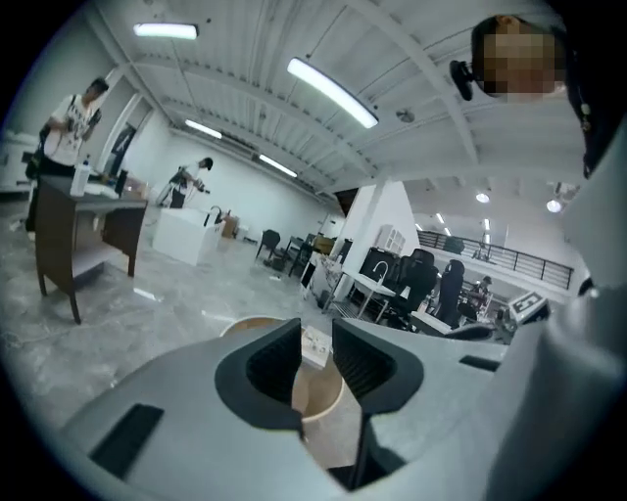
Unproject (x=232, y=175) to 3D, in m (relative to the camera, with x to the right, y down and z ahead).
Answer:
(-2.600, -2.305, 4.023)

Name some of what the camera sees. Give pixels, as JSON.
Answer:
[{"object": "table", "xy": [317, 401]}]

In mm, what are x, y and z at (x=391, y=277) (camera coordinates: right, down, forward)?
(1170, 444, 2111)

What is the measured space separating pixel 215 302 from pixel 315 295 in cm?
154.5

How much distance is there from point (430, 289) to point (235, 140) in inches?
210.94

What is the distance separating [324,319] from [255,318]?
4.830ft

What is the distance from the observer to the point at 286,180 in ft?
14.972

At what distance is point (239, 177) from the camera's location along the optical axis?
412.9cm

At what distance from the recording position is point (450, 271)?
4.309 feet

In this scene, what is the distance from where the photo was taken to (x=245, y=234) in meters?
4.428

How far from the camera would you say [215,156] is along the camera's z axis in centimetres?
361.6

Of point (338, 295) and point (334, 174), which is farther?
point (334, 174)

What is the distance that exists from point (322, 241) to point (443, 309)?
9.159ft

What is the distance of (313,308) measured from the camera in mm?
2169

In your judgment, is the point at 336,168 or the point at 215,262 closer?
the point at 215,262

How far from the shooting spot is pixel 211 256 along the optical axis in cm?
218.4

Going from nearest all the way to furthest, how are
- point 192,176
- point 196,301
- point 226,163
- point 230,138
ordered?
point 196,301, point 192,176, point 230,138, point 226,163

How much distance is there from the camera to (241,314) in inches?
51.24
